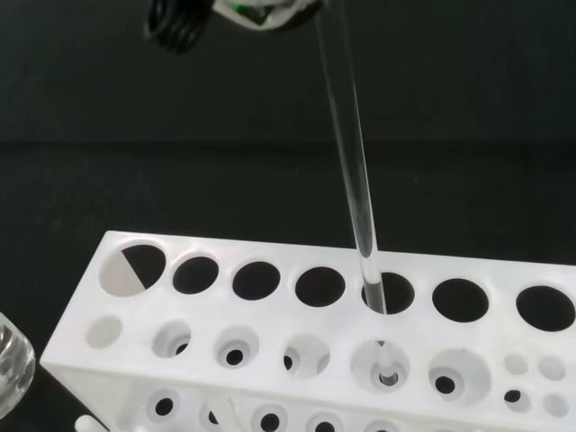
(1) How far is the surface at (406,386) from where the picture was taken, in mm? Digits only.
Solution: 202
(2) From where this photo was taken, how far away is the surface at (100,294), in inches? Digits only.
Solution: 9.7
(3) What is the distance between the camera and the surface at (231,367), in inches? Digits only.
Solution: 8.7
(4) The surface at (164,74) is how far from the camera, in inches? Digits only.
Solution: 20.1
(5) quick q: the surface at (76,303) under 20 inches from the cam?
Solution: Yes
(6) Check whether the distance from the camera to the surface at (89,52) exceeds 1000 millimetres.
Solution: No
